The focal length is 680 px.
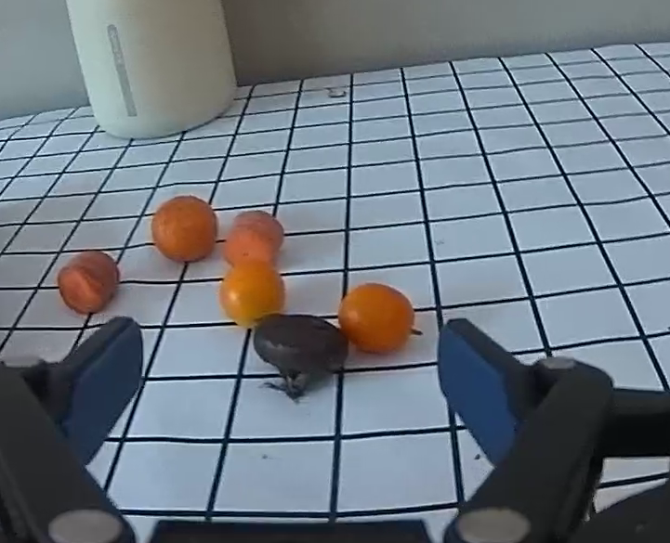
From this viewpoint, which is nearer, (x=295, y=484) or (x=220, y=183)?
(x=295, y=484)

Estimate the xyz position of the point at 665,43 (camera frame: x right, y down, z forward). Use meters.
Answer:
(0.323, -0.208, 0.589)

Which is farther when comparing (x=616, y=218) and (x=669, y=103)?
(x=669, y=103)

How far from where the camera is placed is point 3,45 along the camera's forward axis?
2.069 feet

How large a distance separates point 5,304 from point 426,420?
0.842 feet

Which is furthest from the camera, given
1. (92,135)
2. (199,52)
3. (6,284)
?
(92,135)

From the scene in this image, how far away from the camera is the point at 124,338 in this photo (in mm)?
121

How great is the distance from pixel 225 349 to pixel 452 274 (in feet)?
0.400

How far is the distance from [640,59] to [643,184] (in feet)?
0.743

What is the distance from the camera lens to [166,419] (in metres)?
0.297

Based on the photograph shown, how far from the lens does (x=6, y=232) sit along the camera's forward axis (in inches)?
17.83

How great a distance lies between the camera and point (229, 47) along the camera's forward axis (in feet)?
2.060

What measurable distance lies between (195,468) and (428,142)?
300mm

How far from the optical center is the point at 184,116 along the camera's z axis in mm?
548

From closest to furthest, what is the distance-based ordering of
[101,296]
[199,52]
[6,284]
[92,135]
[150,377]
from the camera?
[150,377]
[101,296]
[6,284]
[199,52]
[92,135]

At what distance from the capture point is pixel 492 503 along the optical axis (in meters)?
0.066

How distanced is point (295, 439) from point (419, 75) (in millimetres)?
406

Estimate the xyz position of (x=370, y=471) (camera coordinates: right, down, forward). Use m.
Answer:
(0.014, 0.078, 0.262)

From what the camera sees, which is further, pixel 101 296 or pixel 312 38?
pixel 312 38

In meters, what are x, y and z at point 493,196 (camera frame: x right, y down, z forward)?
(0.097, -0.044, 0.416)

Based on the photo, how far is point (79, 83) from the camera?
653mm

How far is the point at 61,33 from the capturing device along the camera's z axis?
2.048 feet

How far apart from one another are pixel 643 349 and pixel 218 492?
0.190 metres
